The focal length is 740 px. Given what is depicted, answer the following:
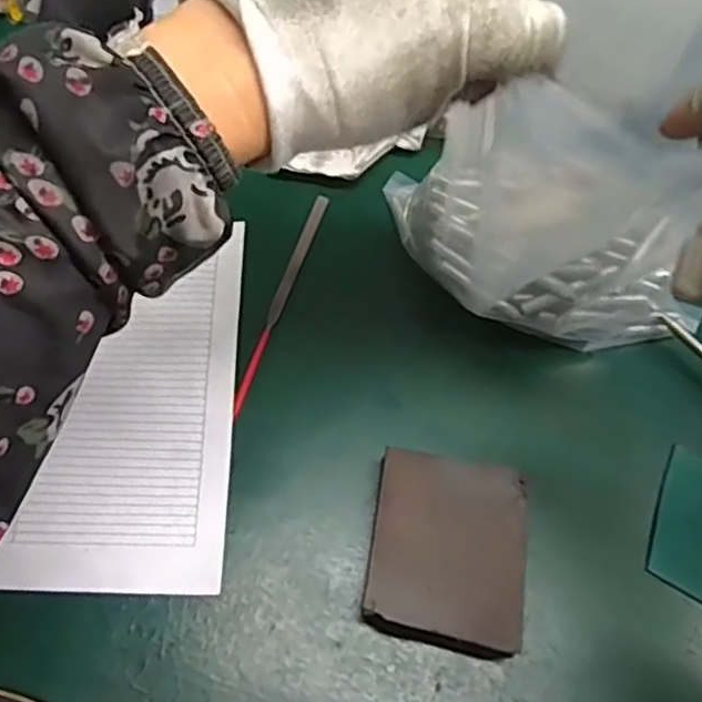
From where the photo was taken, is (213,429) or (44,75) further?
(213,429)

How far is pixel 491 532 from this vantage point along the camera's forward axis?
0.342 meters

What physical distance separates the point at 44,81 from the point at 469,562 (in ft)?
0.846

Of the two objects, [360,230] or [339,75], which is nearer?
[339,75]

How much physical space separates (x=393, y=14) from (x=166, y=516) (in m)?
0.255

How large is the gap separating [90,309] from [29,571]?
19.2cm

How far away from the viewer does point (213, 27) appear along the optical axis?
21.0cm

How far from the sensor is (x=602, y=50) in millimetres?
372

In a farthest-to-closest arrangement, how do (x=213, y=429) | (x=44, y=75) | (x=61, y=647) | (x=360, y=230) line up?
(x=360, y=230) > (x=213, y=429) > (x=61, y=647) > (x=44, y=75)

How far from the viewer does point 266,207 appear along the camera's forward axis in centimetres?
44.3

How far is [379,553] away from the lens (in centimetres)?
33.6

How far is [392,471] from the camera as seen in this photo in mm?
346

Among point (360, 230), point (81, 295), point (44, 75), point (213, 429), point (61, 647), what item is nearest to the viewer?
point (44, 75)

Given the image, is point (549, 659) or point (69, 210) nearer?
point (69, 210)

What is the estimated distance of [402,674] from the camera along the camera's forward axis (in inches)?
13.36

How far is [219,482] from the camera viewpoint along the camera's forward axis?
37.2 cm

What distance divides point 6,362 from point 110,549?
178 mm

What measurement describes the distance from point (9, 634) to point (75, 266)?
22.3 cm

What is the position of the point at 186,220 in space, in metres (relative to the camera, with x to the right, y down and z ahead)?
(-0.048, -0.038, 0.208)

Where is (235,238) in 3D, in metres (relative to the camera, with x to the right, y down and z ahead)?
(-0.068, -0.066, 0.424)

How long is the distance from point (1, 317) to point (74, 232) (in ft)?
0.100

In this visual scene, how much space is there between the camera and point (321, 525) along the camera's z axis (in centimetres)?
36.9

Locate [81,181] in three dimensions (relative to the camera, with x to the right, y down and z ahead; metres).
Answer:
(-0.073, -0.046, 0.191)
